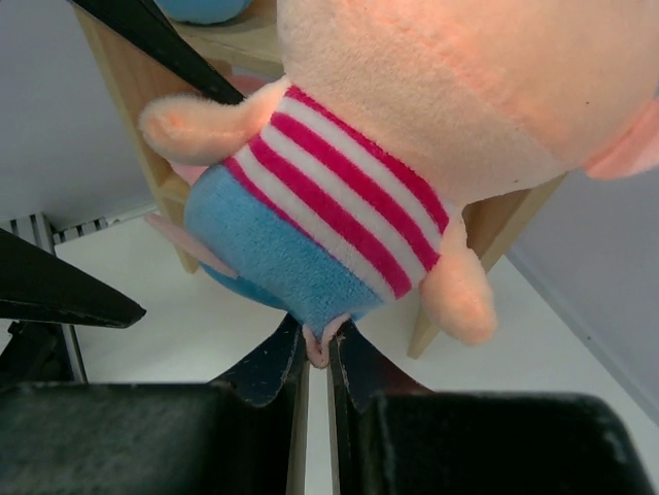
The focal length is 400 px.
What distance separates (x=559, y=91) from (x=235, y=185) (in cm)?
8.5

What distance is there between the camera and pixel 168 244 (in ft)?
2.276

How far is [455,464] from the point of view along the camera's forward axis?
1.21 inches

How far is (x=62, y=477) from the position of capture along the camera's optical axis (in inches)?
1.18

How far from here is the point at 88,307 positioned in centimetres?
12.7

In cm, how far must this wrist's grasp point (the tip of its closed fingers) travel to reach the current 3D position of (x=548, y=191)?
22.8

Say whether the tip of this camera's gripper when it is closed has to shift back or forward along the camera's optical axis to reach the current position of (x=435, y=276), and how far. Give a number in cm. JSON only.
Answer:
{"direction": "back", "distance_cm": 1.8}

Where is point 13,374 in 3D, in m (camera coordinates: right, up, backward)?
(-0.351, -0.138, -0.444)

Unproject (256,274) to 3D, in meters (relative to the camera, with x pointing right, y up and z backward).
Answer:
(-0.020, -0.006, -0.109)

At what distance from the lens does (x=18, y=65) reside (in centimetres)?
51.3

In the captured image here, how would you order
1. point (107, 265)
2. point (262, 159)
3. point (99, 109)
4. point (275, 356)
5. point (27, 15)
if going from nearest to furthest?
point (275, 356)
point (262, 159)
point (27, 15)
point (99, 109)
point (107, 265)

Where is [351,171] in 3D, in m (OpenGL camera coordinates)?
(0.006, 0.021, -0.106)

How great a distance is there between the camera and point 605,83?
0.317ft

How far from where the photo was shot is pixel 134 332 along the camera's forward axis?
606mm

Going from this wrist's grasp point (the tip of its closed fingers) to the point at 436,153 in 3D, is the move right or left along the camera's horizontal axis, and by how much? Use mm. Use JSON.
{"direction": "right", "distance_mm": 31}

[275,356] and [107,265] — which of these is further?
[107,265]

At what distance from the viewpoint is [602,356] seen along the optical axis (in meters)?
0.652

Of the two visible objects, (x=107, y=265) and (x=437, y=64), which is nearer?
(x=437, y=64)

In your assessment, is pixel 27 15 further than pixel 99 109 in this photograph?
No

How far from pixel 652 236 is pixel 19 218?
982mm

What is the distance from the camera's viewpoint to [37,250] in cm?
13.9

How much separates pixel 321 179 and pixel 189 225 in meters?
0.045

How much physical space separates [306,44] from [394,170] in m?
0.040

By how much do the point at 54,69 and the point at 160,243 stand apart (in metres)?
0.290

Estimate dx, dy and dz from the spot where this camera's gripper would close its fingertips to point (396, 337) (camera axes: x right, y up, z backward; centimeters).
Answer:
(11.0, -11.7, -48.9)

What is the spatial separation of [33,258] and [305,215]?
0.098 meters

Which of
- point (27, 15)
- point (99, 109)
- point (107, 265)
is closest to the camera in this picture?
point (27, 15)
